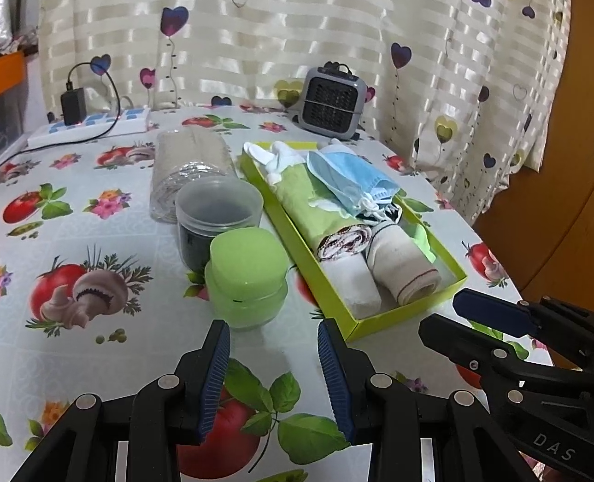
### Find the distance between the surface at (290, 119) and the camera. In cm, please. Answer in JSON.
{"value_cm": 58.2}

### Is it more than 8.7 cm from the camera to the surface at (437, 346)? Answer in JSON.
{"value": true}

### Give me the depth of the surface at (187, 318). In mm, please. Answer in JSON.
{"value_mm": 198}

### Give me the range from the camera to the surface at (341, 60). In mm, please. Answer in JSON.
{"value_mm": 561}

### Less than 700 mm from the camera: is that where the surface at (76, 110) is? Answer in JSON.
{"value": true}

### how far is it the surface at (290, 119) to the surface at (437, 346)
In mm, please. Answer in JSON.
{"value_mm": 562}

